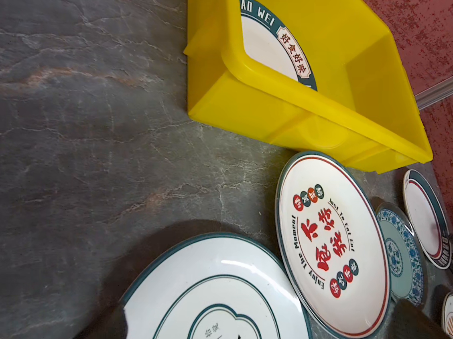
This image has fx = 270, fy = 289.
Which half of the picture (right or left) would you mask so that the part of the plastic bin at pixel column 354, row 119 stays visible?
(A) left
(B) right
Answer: A
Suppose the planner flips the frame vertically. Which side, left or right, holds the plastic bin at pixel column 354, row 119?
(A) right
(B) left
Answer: A
